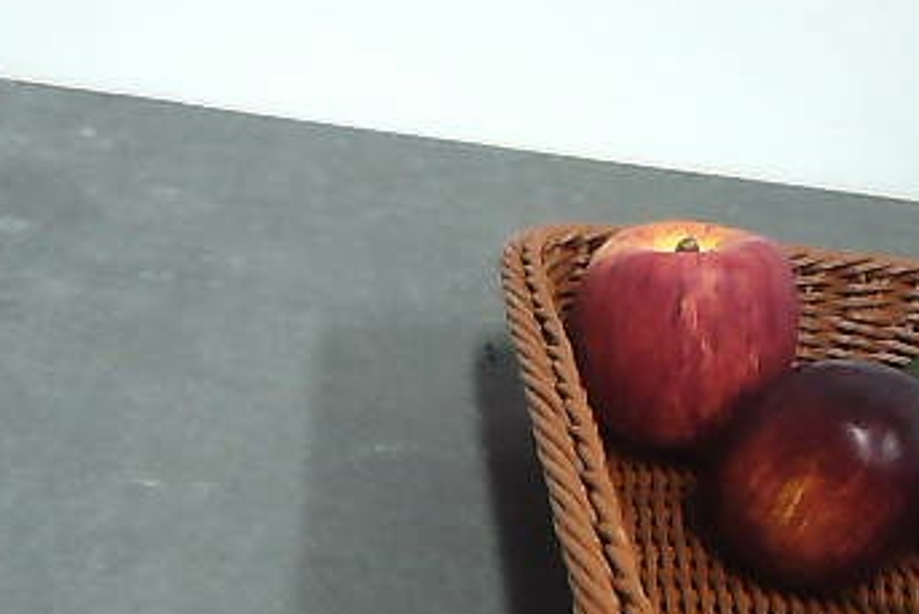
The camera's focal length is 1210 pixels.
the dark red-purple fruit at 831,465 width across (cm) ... 6
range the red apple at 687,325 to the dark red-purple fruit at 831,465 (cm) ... 7
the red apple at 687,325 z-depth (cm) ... 36
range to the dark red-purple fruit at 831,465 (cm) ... 32
